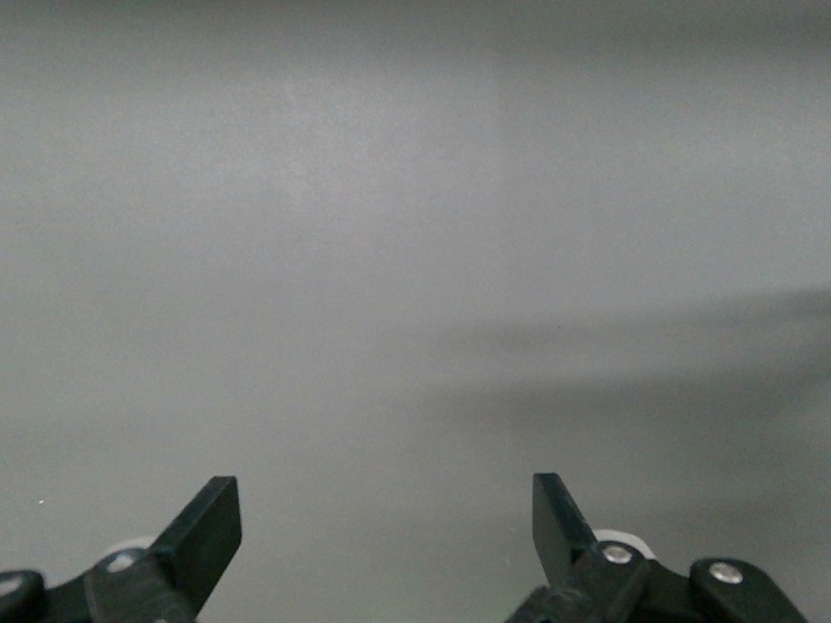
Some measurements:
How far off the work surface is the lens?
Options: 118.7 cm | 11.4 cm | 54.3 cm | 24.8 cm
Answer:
54.3 cm
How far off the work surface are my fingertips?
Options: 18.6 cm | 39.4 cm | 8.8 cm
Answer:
39.4 cm
